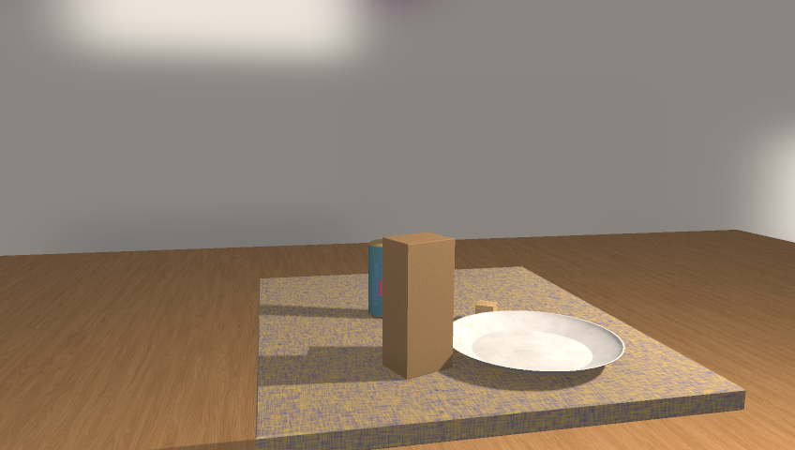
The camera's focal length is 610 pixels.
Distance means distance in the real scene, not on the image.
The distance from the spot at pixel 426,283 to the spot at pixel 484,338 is 207 mm.
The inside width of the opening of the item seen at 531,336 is 258 mm.
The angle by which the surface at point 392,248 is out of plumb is 0°.
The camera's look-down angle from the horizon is 9°.
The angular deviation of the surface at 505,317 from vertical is 61°.
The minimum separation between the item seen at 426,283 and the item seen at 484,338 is 6 mm.
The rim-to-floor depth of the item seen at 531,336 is 20 mm.
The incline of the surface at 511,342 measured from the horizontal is 0°.
